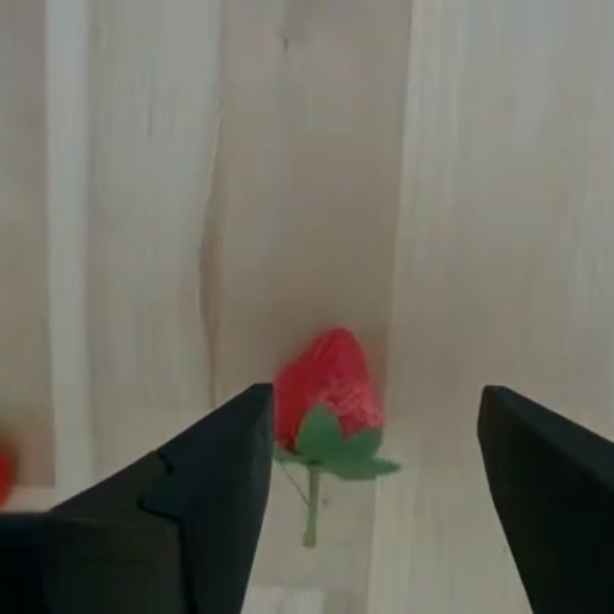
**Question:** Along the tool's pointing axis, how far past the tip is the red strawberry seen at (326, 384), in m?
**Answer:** Around 0.025 m forward.

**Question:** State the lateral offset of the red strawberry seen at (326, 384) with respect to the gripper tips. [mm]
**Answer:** For the red strawberry seen at (326, 384): 11 mm to the left.

